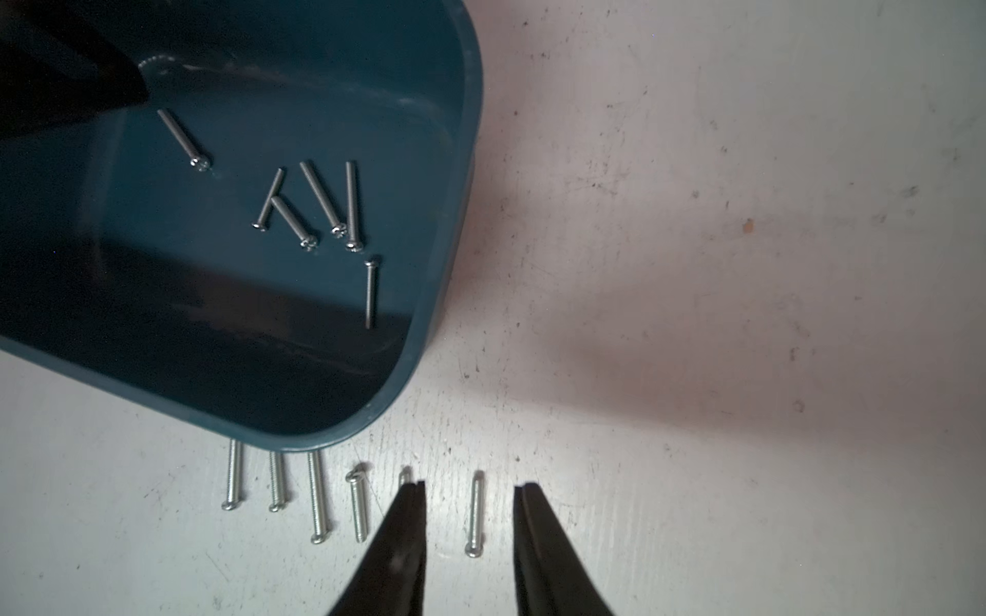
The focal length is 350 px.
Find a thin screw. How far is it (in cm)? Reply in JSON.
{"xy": [309, 240], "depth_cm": 18.2}
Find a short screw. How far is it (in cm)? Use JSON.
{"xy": [474, 548], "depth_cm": 17.3}
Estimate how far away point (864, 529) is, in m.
0.152
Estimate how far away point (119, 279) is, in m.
0.202
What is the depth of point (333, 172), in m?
0.186
